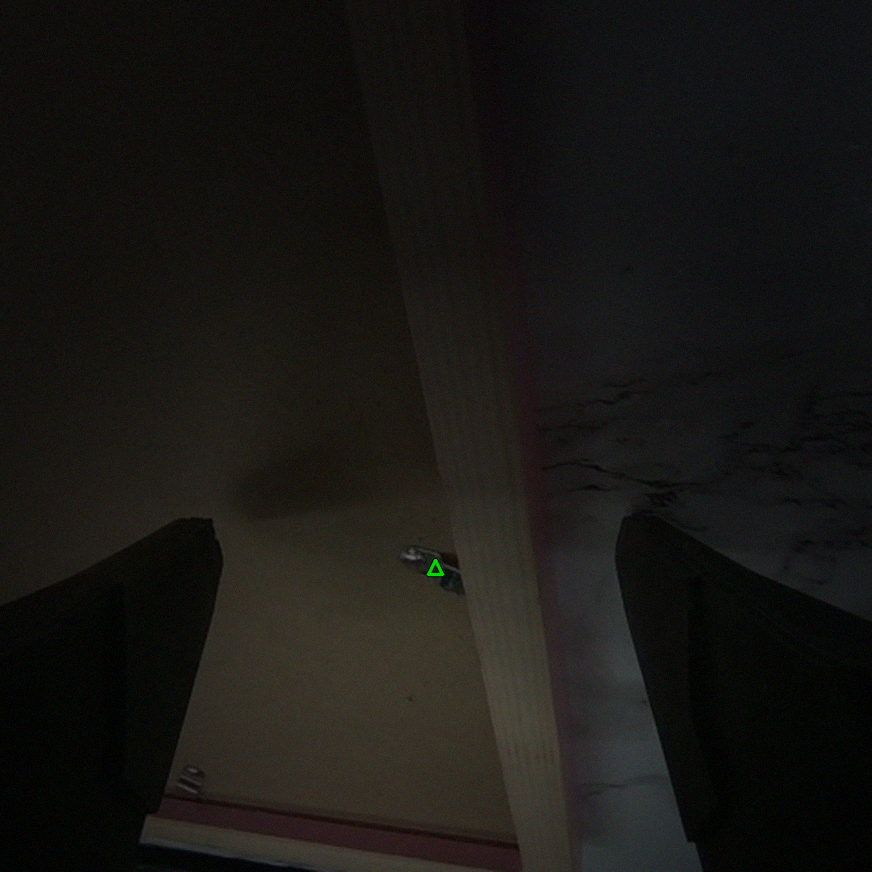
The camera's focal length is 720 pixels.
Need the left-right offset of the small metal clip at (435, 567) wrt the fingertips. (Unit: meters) 0.003 meters to the right
